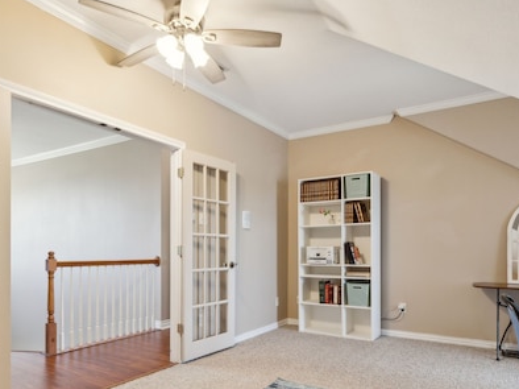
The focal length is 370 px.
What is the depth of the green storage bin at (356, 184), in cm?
430.5
